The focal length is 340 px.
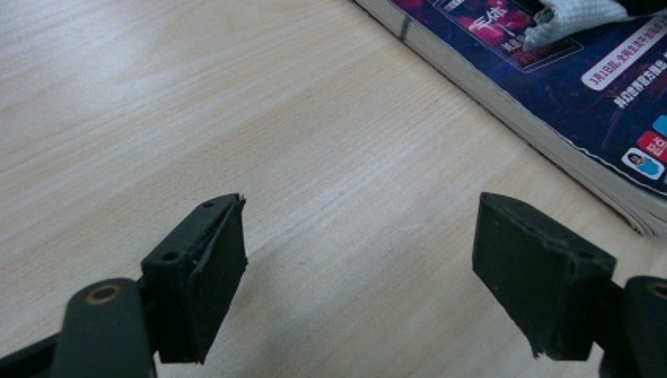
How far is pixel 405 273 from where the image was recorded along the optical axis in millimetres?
118

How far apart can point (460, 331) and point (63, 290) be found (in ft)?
0.422

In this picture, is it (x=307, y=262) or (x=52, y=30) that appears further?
(x=52, y=30)

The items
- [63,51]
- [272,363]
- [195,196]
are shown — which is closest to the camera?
[272,363]

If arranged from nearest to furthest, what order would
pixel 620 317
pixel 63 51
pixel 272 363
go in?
pixel 620 317 → pixel 272 363 → pixel 63 51

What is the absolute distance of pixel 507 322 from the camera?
0.112m

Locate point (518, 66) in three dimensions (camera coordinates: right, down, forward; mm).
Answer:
(83, -55, 152)

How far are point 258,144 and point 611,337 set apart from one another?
0.120 m

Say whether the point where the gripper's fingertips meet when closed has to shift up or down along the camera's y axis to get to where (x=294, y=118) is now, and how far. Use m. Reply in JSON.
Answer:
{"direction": "up", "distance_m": 0.037}

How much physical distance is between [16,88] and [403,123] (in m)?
0.165

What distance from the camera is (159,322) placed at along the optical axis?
0.212 feet

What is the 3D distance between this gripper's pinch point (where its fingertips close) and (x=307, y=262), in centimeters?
2.6

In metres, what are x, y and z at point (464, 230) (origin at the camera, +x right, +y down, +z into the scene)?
(0.049, 0.015, 0.127)

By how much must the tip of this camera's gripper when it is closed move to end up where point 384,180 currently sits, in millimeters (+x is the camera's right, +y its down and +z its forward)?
(10, -11, 21)

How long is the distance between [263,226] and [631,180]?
13.4 cm

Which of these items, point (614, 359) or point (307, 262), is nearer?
point (614, 359)

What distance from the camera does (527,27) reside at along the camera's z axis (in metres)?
0.166

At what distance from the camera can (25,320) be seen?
0.104 m

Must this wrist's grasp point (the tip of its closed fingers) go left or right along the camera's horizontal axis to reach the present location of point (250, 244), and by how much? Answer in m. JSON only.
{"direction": "left", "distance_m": 0.039}

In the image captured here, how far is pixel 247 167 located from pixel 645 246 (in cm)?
15.4

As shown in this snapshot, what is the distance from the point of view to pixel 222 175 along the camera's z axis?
0.131m

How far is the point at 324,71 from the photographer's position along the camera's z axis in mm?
159

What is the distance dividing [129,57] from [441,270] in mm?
162

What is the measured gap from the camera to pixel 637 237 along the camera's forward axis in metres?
0.129

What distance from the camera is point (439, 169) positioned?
13.8 cm

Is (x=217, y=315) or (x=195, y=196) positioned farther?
(x=195, y=196)

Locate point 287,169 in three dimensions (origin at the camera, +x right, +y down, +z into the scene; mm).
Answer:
(-18, -8, 134)
